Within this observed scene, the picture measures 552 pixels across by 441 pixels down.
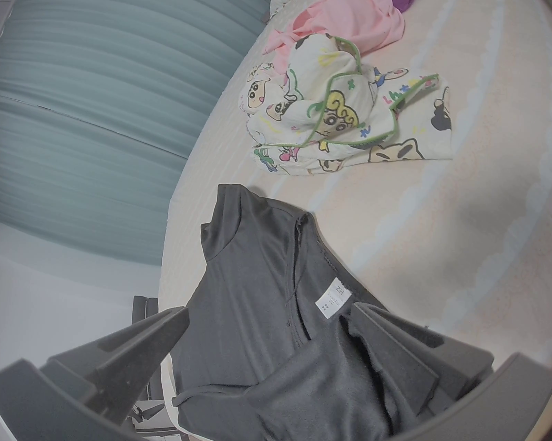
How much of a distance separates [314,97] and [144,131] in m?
1.63

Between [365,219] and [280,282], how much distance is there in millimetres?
109

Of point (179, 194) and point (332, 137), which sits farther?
point (179, 194)

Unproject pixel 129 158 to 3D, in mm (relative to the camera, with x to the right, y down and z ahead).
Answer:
(-1296, -553, 1246)

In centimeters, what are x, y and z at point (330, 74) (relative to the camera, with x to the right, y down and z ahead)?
(4.3, -11.1, 11.0)

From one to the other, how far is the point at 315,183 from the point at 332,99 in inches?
3.82

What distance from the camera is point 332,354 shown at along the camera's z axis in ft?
0.39

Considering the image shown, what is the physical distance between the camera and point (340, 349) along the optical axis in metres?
0.12

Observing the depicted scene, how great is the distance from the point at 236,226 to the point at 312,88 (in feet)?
0.73

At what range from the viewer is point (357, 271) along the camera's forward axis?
14.0 cm

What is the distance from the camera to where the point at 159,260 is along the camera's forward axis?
2188mm

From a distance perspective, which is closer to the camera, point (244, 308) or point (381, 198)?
point (381, 198)

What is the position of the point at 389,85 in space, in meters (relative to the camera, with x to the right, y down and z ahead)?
(0.103, -0.119, 0.120)

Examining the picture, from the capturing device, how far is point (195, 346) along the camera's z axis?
32.0cm

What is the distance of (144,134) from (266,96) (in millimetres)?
1521

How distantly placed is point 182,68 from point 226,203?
1.43 meters

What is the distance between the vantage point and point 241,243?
0.28 metres

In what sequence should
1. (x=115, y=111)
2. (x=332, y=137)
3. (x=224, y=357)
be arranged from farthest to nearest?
1. (x=115, y=111)
2. (x=224, y=357)
3. (x=332, y=137)

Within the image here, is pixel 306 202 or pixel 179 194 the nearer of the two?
pixel 306 202

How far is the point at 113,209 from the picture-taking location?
1.46 m

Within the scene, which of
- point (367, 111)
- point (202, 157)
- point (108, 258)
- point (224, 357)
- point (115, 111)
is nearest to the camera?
point (367, 111)

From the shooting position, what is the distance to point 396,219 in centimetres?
12.6

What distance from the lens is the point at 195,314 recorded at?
0.35 meters
